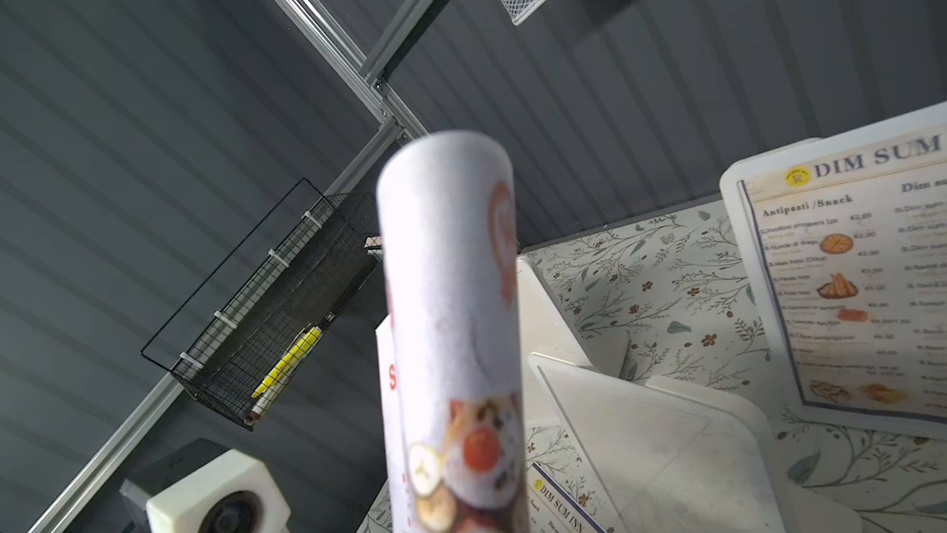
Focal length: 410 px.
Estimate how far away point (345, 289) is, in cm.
62.5
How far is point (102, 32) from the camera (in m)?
0.583
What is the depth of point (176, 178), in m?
0.625
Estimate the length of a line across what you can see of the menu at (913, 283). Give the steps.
Actual span ~ 19.0 cm
Opposite edges: (913, 132), (913, 417)
Apparent span = 417 - 132 = 285 px
